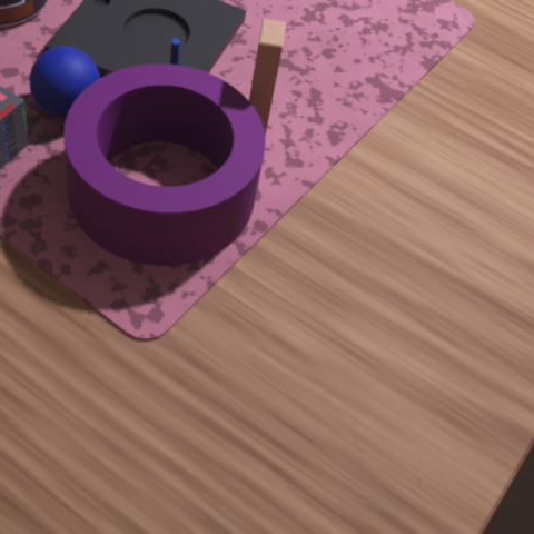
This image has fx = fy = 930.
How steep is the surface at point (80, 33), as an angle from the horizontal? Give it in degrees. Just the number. 0
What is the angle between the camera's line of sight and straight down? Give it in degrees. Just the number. 36
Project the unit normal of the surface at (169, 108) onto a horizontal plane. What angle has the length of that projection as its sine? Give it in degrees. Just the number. 90
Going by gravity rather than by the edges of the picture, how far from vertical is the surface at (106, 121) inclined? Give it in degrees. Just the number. 0
